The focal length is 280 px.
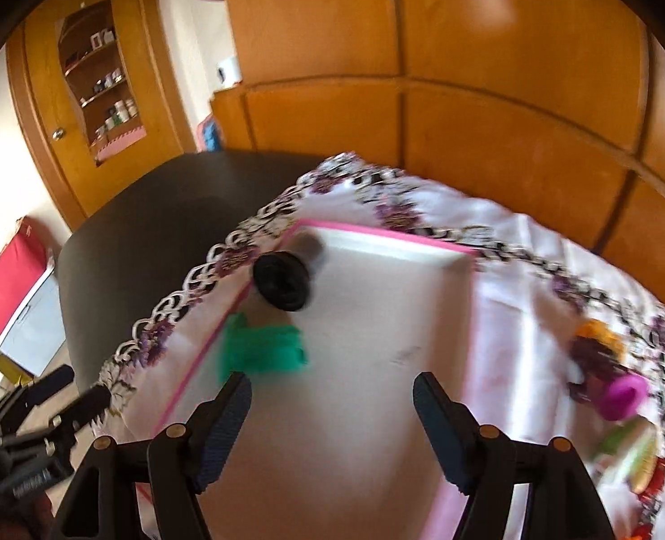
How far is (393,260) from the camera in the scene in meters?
0.278

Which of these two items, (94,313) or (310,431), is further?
(94,313)

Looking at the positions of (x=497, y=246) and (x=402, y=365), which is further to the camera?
(x=497, y=246)

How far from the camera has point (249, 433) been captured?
170 mm

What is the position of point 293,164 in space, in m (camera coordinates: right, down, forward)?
(-0.074, -0.207, 0.510)

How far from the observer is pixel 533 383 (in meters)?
0.172

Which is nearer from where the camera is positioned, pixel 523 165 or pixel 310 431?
pixel 310 431

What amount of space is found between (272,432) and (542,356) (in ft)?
0.785

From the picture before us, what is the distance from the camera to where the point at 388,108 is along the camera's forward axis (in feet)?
1.333

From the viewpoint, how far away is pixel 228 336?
0.190 metres

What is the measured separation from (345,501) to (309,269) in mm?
179

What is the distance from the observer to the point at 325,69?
1.346 ft

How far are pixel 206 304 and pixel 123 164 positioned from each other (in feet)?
5.881

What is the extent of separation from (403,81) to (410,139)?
0.344 ft

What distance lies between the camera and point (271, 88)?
49.8 cm

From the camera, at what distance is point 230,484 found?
0.141 metres

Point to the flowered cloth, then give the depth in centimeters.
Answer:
[517,265], 26.5 centimeters

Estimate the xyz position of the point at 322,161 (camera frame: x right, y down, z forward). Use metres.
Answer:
(-0.018, -0.206, 0.497)
